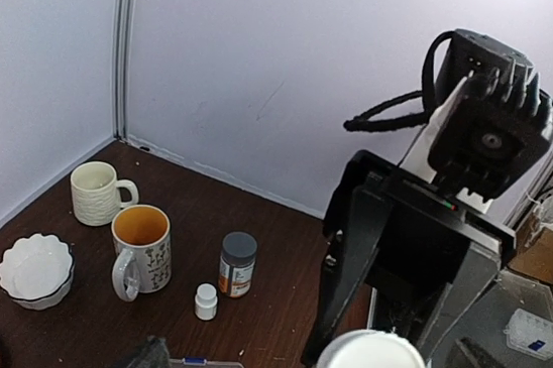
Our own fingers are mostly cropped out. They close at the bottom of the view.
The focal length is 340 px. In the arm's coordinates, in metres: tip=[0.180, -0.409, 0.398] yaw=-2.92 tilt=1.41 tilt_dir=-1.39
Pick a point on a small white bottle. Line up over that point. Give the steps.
Small white bottle: pixel (206, 299)
Going straight down, the gripper lands at: (309, 362)
Error right in the picture ~ -0.071 m
Error up in the picture ~ 0.239 m
Picture right, in the arm's axes = (cos(yaw), sin(yaw)) = (cos(-2.92), sin(-2.92)) = (-0.976, -0.220)
Picture up, in the arm's axes = (-sin(yaw), cos(yaw)) = (0.220, -0.976)
Move = error right * picture right + error up * picture up = -0.071 * (-0.976, -0.220) + 0.239 * (0.220, -0.976) = (0.122, -0.218) m
New position = tip + move = (0.180, -0.409) + (0.122, -0.218) = (0.302, -0.627) m
Distance to move = sqrt(0.122**2 + (-0.218)**2) = 0.250 m
Lined up to begin with (within 0.02 m)? 0.250 >= 0.02, so no
